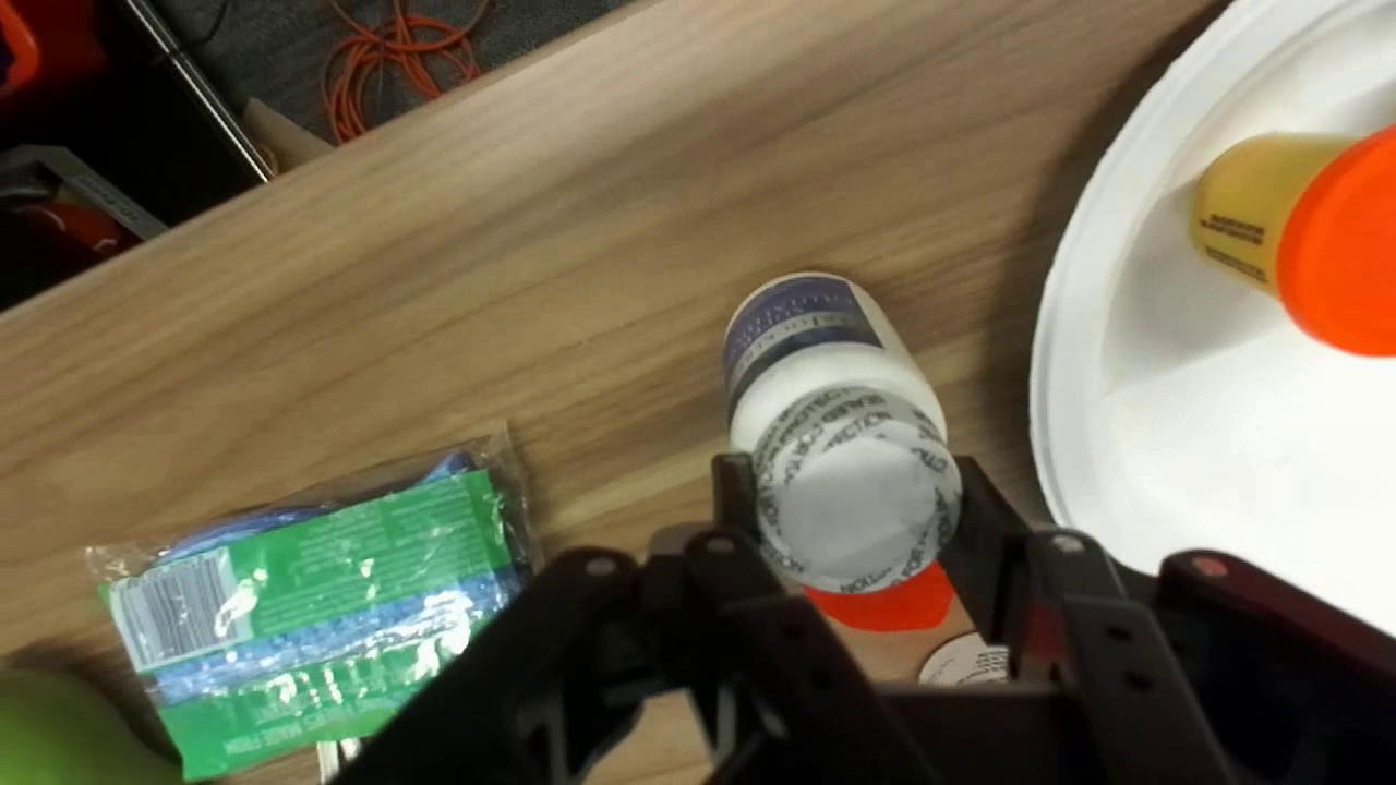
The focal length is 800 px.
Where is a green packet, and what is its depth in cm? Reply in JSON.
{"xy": [288, 630], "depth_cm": 23.4}
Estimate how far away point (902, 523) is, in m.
0.150
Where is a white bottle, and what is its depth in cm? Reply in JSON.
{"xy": [835, 418], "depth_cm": 14.8}
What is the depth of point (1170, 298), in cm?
22.9
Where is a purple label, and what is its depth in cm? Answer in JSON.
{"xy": [802, 314], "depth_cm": 18.6}
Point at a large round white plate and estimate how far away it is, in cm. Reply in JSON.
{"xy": [1214, 423], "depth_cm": 24.6}
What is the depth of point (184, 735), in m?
0.242
